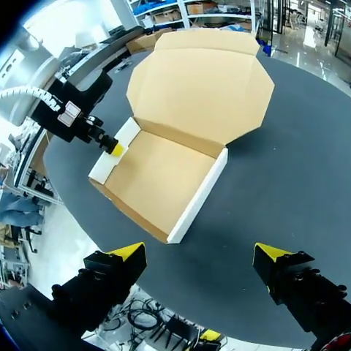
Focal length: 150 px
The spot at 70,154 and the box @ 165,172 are 337 millimeters apart.
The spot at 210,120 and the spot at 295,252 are 221 millimeters apart.
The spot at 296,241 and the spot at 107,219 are 311 millimeters apart.
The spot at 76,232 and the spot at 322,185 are 1693 millimeters apart.
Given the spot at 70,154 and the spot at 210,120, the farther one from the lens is the spot at 70,154.
